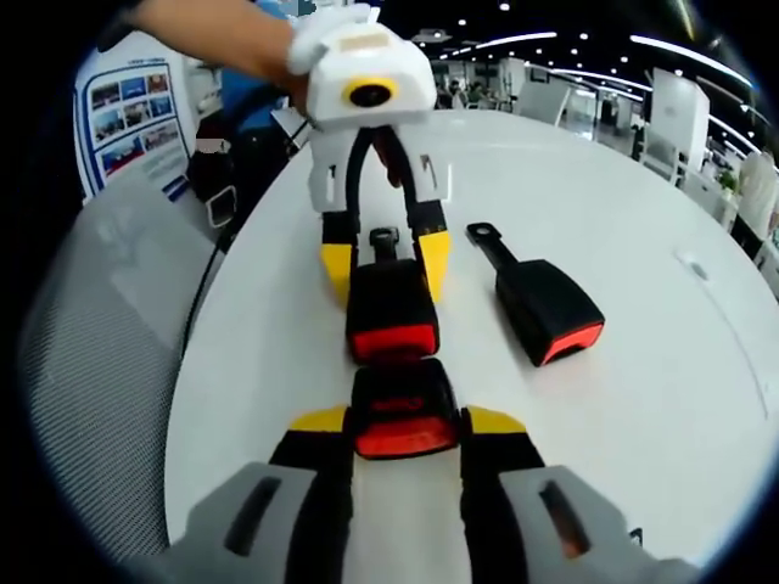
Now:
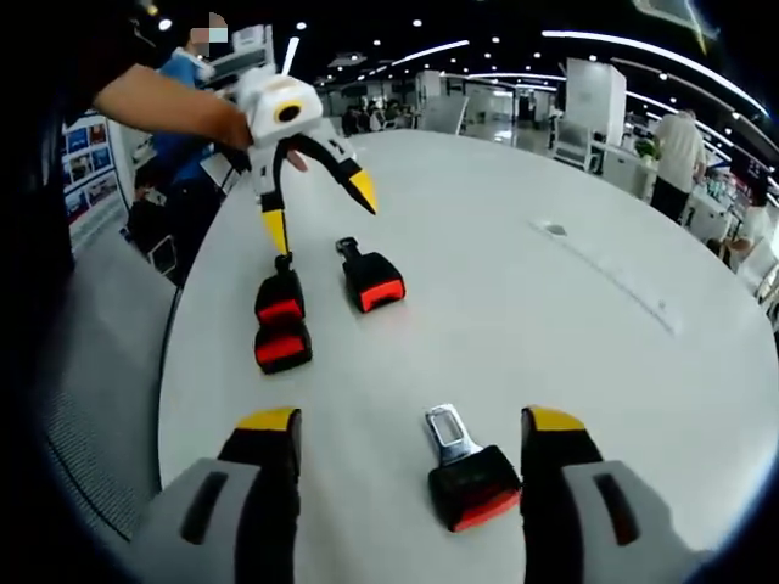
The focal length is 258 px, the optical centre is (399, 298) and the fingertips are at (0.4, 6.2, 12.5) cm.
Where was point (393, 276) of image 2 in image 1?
[595, 318]
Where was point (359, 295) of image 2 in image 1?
[550, 341]
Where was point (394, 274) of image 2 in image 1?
[596, 313]
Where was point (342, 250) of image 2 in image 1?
[480, 241]
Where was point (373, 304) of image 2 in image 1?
[556, 354]
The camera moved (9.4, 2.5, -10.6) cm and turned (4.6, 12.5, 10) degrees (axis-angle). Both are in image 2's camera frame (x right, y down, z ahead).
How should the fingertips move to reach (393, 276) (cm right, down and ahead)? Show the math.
In image 1: (595, 318)
Lens distortion: too large to triangulate
Estimated depth ≈ 24.8 cm
Right of the camera = (x − centre x) × depth ÷ focal length = (393 − 399) × 24.8 ÷ 258 = -0.6 cm
Down from the camera = (y − centre y) × depth ÷ focal length = (276 − 298) × 24.8 ÷ 258 = -2.1 cm
From the fingertips = (right, down, depth) − fingertips = (-0.6, -2.1, 24.8) − (0.4, 6.2, 12.5) = (-1.0, -8.3, 12.3) cm
Is that point where the fingertips would close? no
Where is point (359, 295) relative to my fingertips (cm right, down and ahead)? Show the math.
In image 1: (550, 341)
Lens distortion: too large to triangulate
Estimated depth ≈ 23.9 cm
Right of the camera = (x − centre x) × depth ÷ focal length = (359 − 399) × 23.9 ÷ 258 = -3.7 cm
Down from the camera = (y − centre y) × depth ÷ focal length = (295 − 298) × 23.9 ÷ 258 = -0.3 cm
From the fingertips = (right, down, depth) − fingertips = (-3.7, -0.3, 23.9) − (0.4, 6.2, 12.5) = (-4.1, -6.5, 11.4) cm
Is that point where the fingertips would close? no
